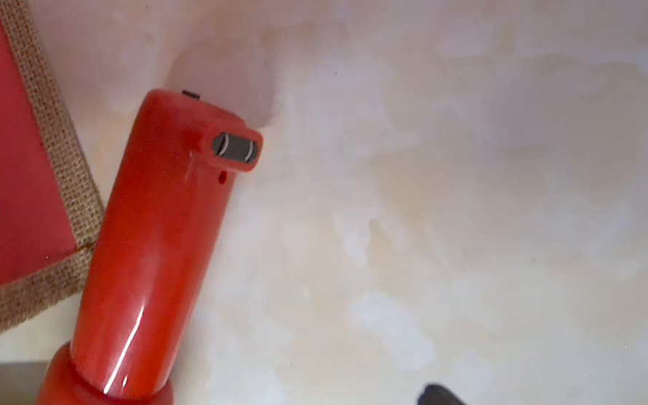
From where the camera stands, is pixel (397, 114) or pixel (143, 217) closer?
A) pixel (143, 217) B) pixel (397, 114)
A
From where the camera stands, is pixel (71, 299) or pixel (548, 80) closer?
A) pixel (71, 299) B) pixel (548, 80)
B
how far away is pixel (315, 82) from the camera in this shot
A) 3 inches B) 6 inches C) 2 inches D) 1 inch
B
What's the depth to pixel (227, 74)?
A) 14 inches B) 2 inches C) 7 inches D) 3 inches
C
Kindly provide the distance between pixel (397, 114) and pixel (335, 380).
A) 13 inches B) 3 inches C) 6 inches
B
Distance of pixel (71, 299) relative to pixel (548, 80)?
A) 7 inches B) 3 inches C) 4 inches
A
